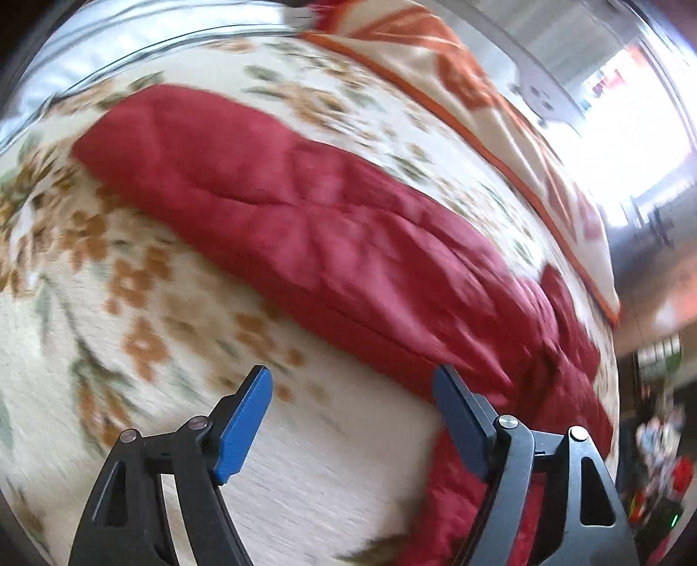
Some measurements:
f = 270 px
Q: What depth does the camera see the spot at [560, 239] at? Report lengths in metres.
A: 0.664 m
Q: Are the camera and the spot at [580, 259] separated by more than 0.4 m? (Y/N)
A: Y
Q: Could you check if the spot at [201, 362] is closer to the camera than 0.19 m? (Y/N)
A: Y
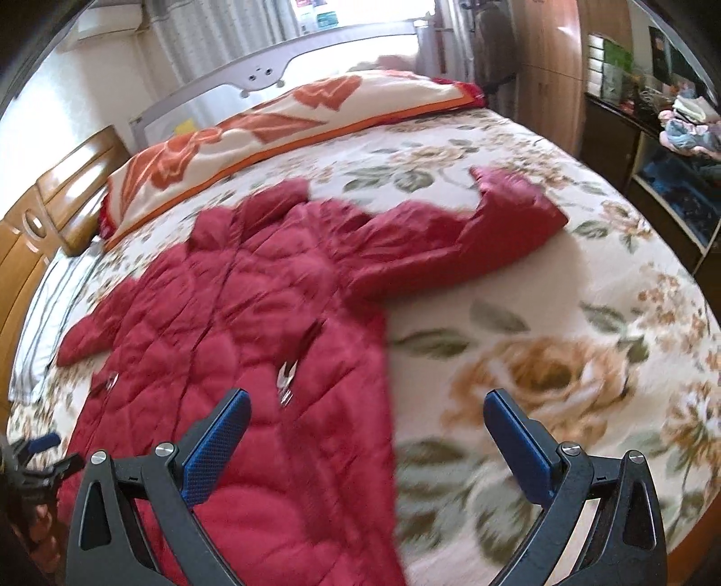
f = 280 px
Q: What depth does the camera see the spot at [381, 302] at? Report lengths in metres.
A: 0.305 m
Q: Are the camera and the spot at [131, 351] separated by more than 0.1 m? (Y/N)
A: Y
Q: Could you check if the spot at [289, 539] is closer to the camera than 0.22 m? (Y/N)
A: Y
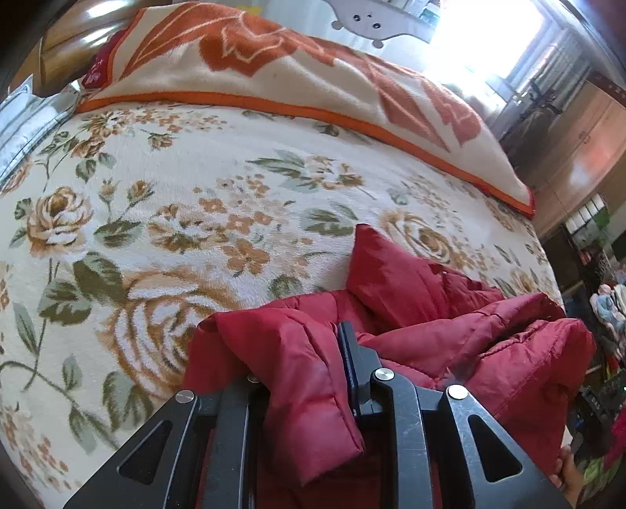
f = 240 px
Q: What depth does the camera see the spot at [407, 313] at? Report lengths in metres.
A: 0.240 m
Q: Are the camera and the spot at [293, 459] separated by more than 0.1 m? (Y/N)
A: N
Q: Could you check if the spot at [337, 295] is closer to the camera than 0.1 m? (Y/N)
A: N
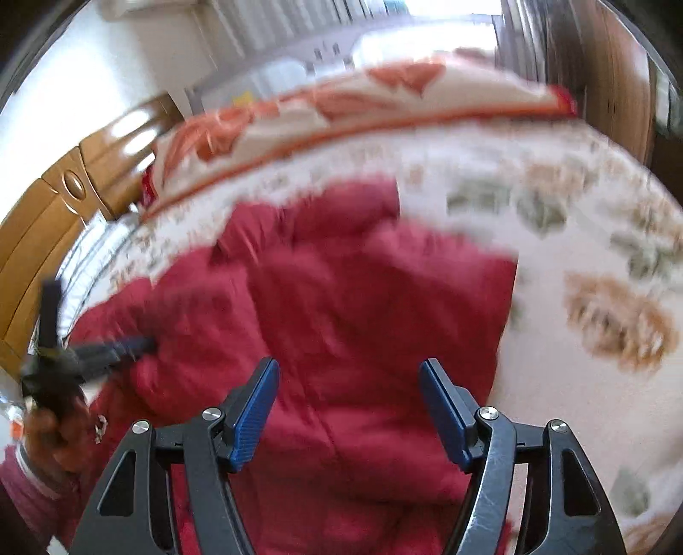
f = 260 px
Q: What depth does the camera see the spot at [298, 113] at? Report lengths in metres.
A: 0.610 m
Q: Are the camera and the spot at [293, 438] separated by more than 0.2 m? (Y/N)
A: N
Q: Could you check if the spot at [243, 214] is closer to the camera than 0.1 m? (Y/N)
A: N
